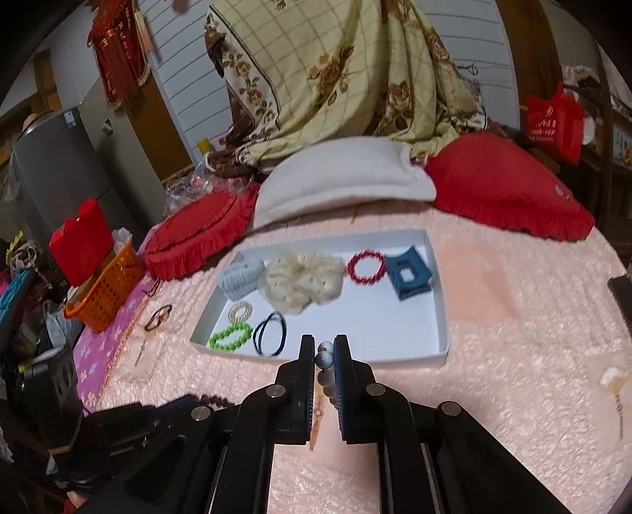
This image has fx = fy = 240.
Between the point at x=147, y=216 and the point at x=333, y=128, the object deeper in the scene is the point at x=147, y=216.
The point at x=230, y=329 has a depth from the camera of 34.4 centimetres.
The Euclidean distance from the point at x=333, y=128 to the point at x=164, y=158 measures 110.7 centimetres.
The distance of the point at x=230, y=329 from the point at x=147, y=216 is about 176.8 centimetres.
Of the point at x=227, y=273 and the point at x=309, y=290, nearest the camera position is the point at x=309, y=290.
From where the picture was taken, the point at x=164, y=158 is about 114.5 centimetres away.
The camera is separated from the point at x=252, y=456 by 4.7 centimetres.
